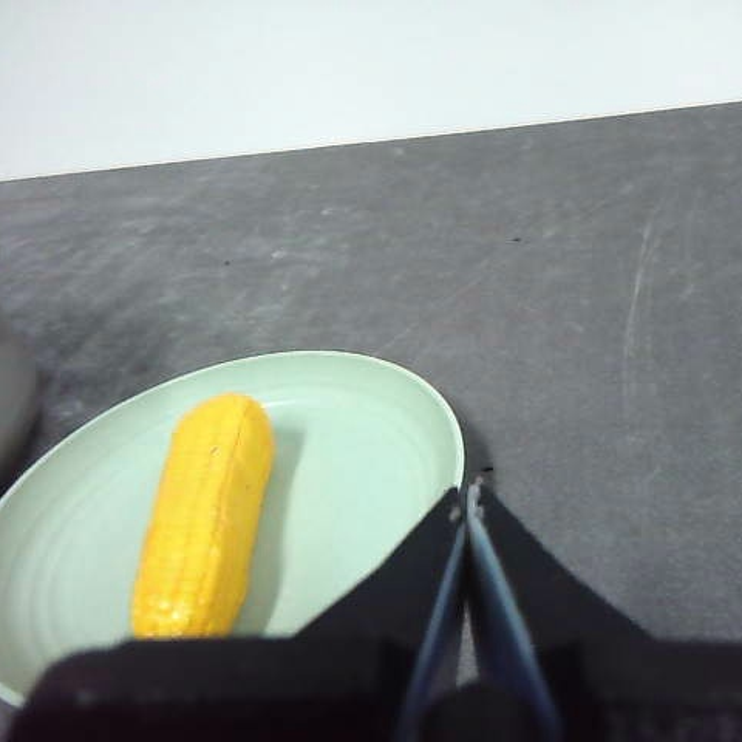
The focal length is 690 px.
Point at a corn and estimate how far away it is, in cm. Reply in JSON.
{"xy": [194, 575], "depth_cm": 23.7}
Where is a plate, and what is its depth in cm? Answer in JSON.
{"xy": [368, 455], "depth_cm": 32.3}
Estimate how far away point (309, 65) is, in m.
0.731
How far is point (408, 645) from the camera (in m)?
0.075
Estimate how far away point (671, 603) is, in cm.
24.5
